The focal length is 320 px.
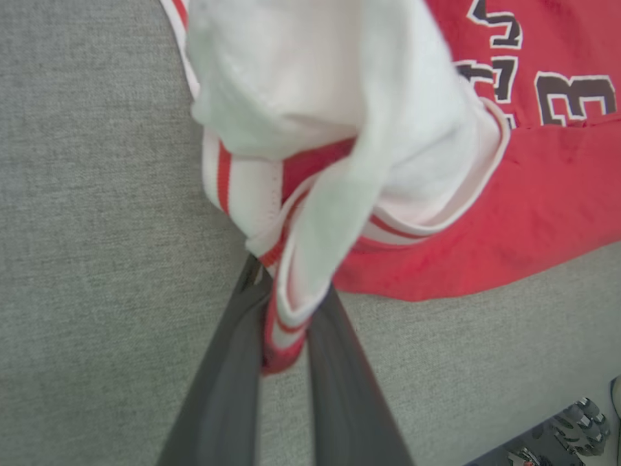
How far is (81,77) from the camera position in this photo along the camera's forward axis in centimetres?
10.5

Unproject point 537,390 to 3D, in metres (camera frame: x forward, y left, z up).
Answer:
(0.204, -0.137, -0.095)

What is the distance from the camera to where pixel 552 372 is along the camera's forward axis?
207mm

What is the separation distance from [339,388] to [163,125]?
110 millimetres

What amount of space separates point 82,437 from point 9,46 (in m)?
0.15

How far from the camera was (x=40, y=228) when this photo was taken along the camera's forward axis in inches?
3.92

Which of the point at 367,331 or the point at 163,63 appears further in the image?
the point at 367,331

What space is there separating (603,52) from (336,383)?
0.29 m

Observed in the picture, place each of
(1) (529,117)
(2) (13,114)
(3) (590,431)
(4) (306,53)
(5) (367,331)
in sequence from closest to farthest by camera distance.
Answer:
(4) (306,53) → (2) (13,114) → (5) (367,331) → (1) (529,117) → (3) (590,431)

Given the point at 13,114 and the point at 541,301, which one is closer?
the point at 13,114

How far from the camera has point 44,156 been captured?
10.0 centimetres

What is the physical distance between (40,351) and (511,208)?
0.22 metres

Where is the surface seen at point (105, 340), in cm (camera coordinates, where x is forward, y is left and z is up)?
(10.8, 7.5, -4.0)

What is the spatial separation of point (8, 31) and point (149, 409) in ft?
0.50

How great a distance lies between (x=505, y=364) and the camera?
0.618 ft

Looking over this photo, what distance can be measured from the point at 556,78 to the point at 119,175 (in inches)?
9.76

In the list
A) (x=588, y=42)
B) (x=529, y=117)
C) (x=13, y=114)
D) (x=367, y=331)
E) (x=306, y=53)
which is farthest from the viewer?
(x=588, y=42)

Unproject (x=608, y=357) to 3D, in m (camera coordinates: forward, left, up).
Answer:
(0.233, -0.204, -0.086)

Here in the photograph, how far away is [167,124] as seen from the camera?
117 millimetres

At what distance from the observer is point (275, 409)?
0.446 ft

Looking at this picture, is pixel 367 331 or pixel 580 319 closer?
pixel 367 331

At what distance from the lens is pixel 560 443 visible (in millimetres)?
458

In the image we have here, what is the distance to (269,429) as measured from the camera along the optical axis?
0.445ft
